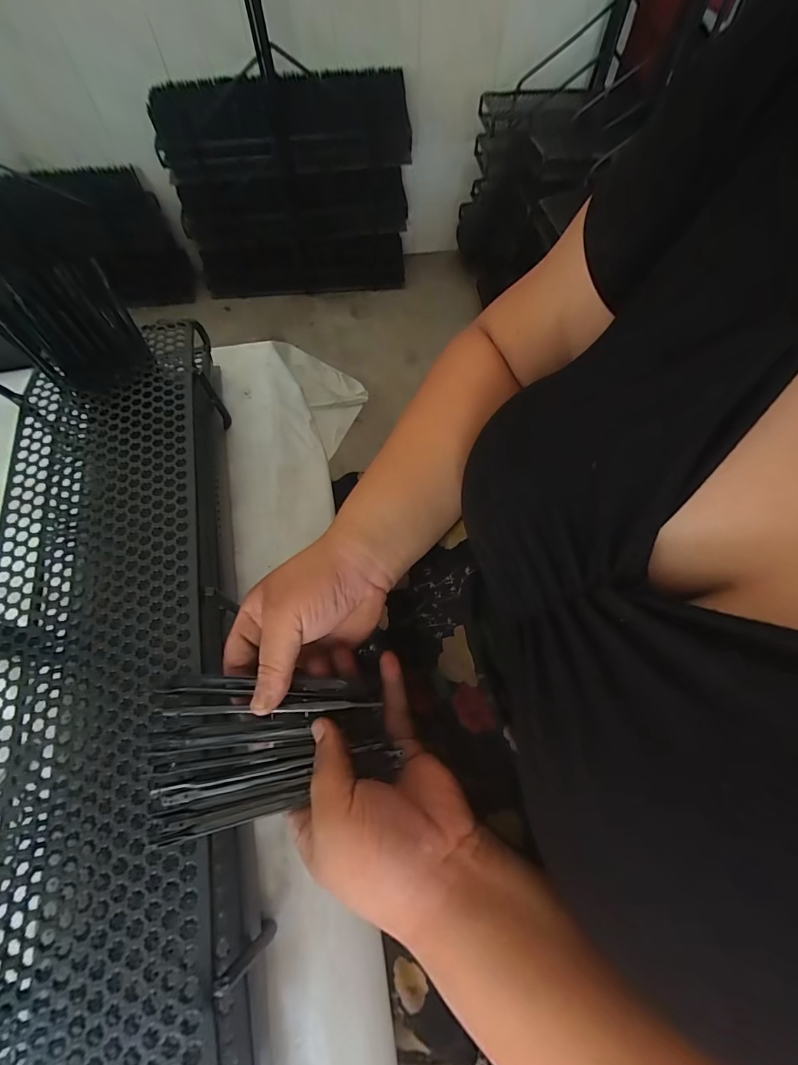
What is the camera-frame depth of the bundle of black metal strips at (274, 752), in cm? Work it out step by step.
Opposite edges: (148, 771), (381, 703)
Actual size across the view ≈ 14.5 cm
Size in the image = √((381 − 148)² + (771 − 703)²) = 243 px
Focal length ≈ 420 px
Distance from the camera = focal length × actual size / size in the image = 420 × 14.5 / 243 = 25.1 cm
